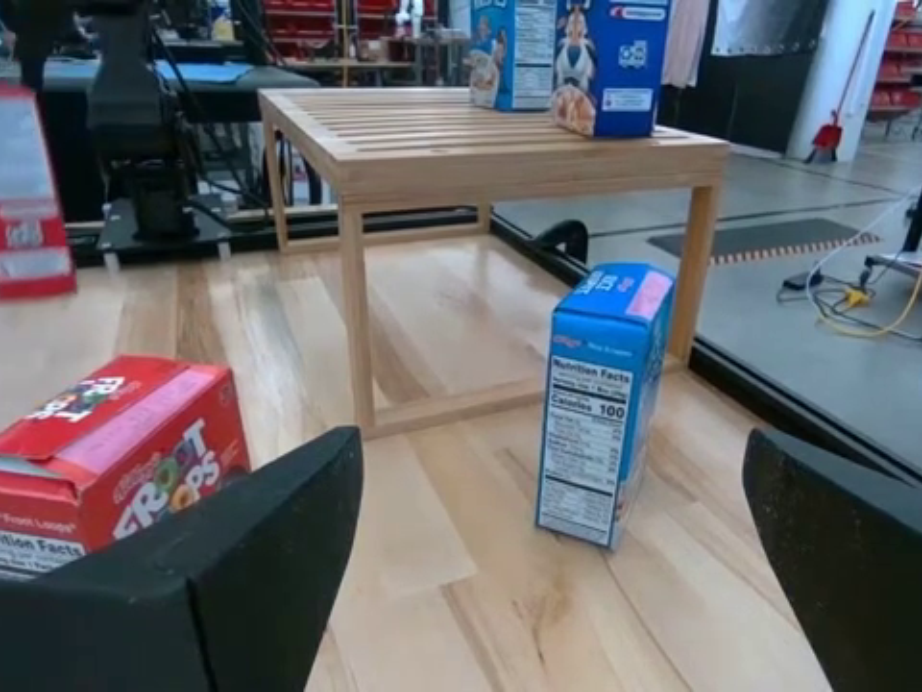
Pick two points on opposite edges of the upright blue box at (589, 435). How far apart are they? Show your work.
True span ≈ 13.8 cm
Opposite edges: (570, 537), (622, 262)
Apparent span = √((622 - 570)² + (537 - 262)²) = 280 px
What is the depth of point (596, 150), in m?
0.370
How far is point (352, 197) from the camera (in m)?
0.316
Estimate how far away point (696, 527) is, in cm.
31.9
